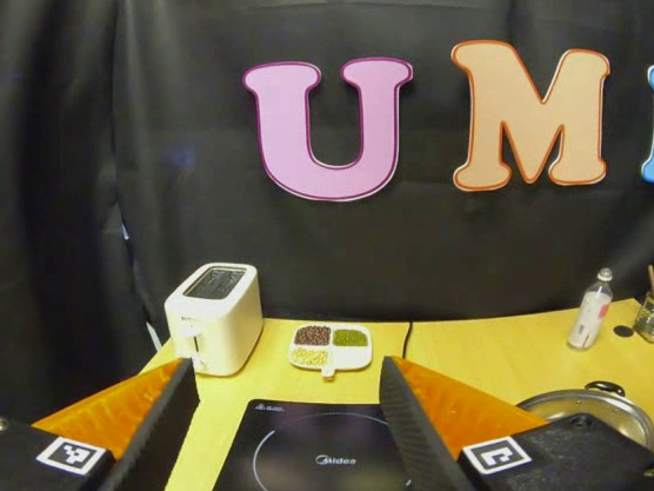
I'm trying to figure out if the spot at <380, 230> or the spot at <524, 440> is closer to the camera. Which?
the spot at <524, 440>
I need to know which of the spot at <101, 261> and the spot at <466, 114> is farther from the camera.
the spot at <101, 261>
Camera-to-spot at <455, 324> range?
29.3 inches
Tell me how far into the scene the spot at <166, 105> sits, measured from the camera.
25.2 inches
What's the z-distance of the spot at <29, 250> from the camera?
20.2 inches
